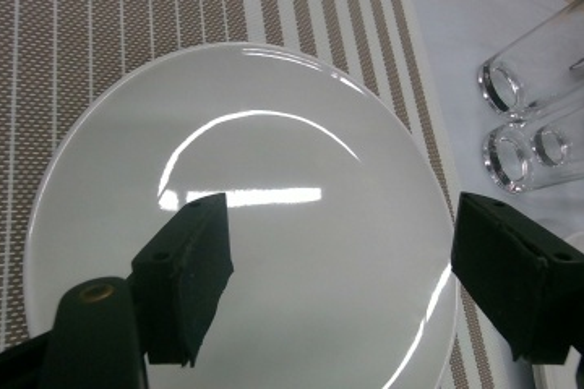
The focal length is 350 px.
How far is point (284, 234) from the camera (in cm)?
17.5
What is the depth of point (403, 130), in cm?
21.4
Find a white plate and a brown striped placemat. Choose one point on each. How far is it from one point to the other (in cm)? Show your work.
White plate: pixel (239, 119), depth ≈ 17.9 cm
Brown striped placemat: pixel (49, 51), depth ≈ 14.7 cm
Offset across the image ≈ 7.7 cm
Depth offset = 17.9 - 14.7 = 3.2 cm
Total distance = √(offset across the image² + depth offset²) = √(7.7² + 3.2²) = 8.3 cm
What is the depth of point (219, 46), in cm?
16.6
